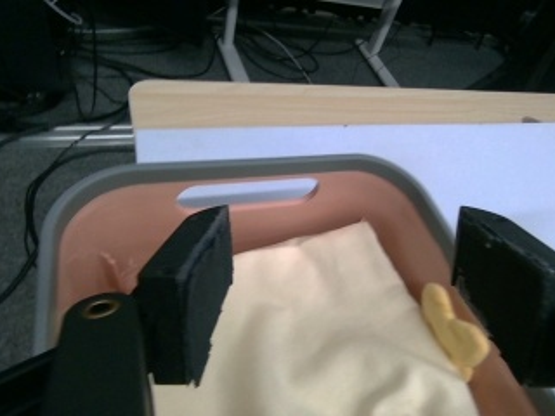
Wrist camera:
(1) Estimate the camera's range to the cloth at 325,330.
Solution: 8.5 in
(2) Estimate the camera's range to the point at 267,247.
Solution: 10.0 in
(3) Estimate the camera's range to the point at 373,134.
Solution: 15.8 in
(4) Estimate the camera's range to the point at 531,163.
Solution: 17.2 in
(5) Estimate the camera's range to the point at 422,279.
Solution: 8.7 in
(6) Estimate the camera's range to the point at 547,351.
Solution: 2.7 in
